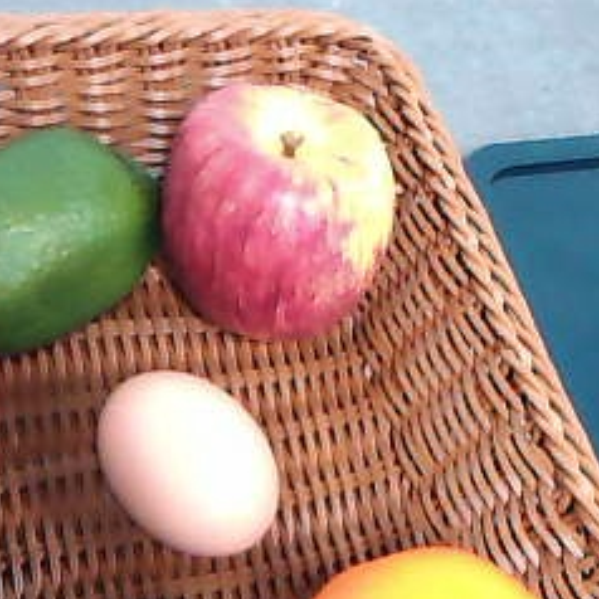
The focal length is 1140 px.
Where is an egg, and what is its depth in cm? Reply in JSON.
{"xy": [190, 464], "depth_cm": 30.4}
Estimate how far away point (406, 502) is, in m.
0.362
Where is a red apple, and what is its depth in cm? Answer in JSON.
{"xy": [280, 179], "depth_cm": 32.5}
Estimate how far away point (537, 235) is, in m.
0.446
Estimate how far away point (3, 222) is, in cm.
31.3
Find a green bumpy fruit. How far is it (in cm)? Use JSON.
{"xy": [23, 242], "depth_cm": 31.5}
